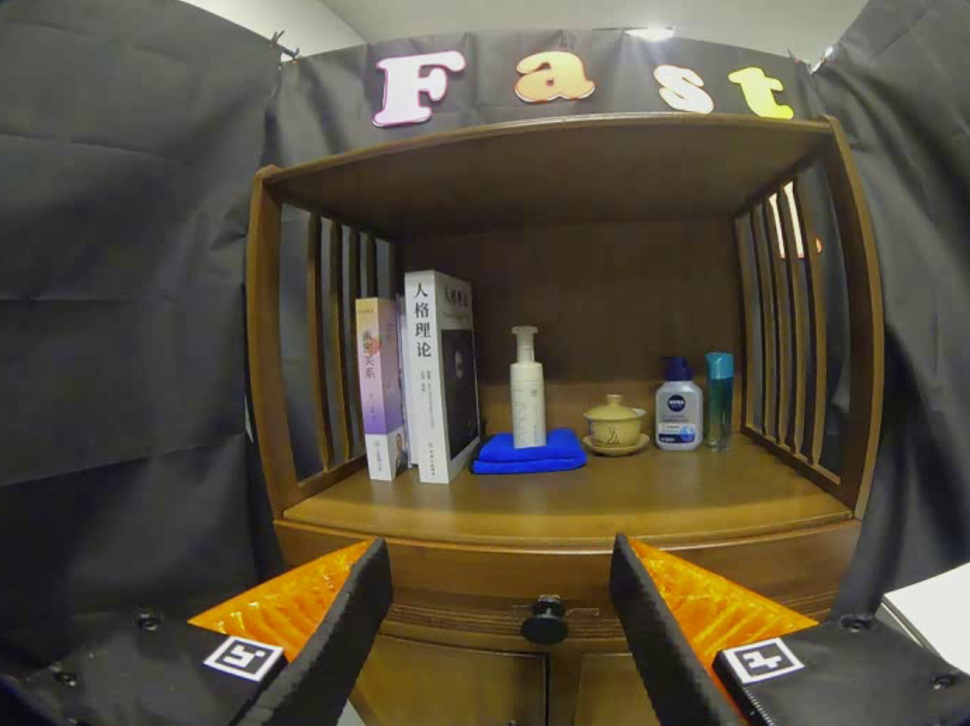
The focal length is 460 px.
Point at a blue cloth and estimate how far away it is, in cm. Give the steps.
Pixel: (505, 459)
Opposite edges: (476, 457), (581, 447)
Size in pixels = √((581 - 476)² + (457 - 447)²) = 105 px
True size ≈ 10.2 cm
Depth = focal length × true size / size in pixels = 460 × 10.2 / 105 = 44.7 cm
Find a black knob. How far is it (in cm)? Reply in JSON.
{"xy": [541, 628], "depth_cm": 23.1}
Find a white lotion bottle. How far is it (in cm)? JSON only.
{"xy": [523, 371], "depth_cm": 49.7}
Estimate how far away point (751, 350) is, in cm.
50.5
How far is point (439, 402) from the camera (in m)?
0.404
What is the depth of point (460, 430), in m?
0.459
